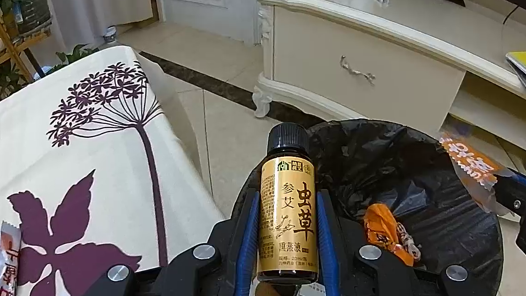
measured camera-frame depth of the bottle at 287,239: 4 inches
